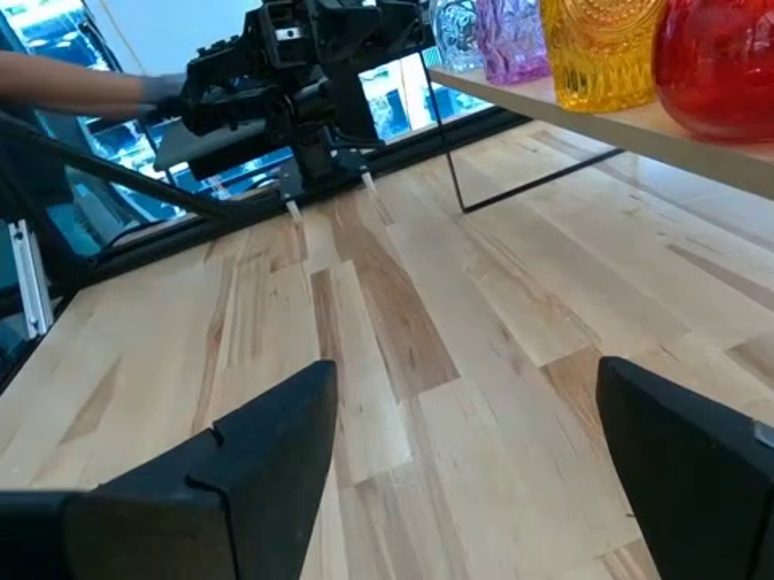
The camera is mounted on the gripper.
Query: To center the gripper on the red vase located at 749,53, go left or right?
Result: right
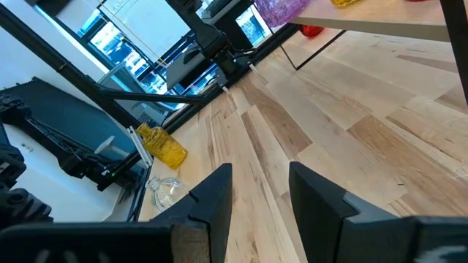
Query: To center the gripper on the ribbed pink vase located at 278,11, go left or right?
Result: right
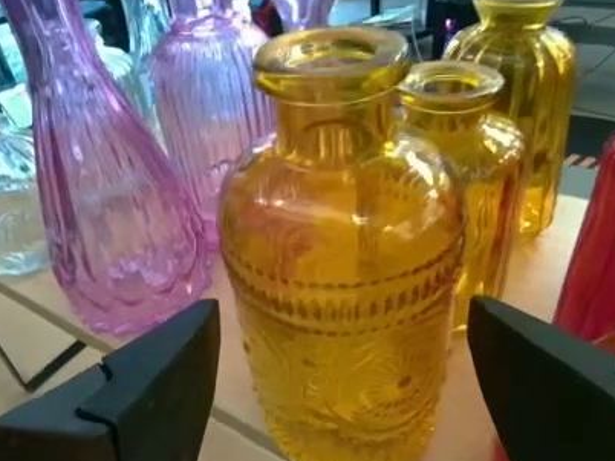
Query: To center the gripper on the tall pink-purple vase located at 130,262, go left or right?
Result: left
